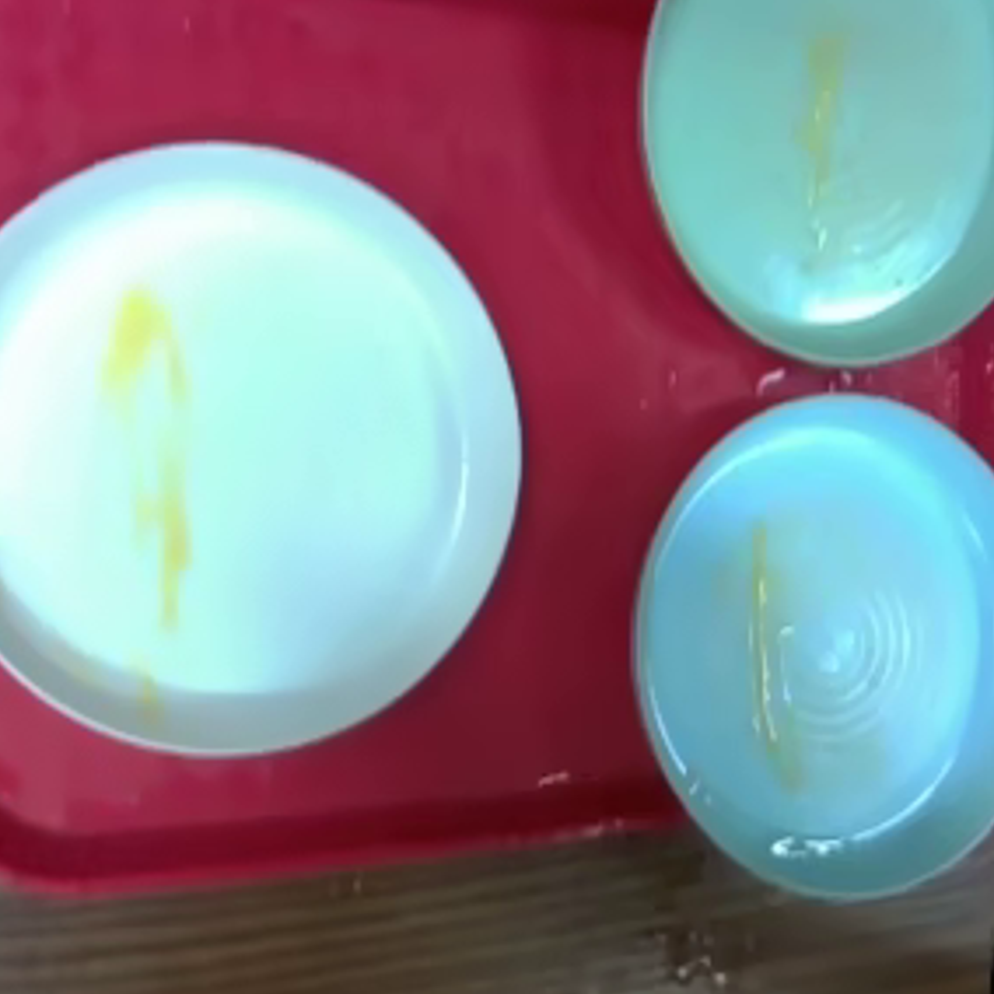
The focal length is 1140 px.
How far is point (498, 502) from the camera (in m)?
0.39
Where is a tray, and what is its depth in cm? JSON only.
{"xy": [131, 26], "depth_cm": 34.5}
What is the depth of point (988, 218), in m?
0.44
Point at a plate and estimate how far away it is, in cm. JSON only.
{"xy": [215, 446], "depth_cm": 36.1}
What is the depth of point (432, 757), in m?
0.39
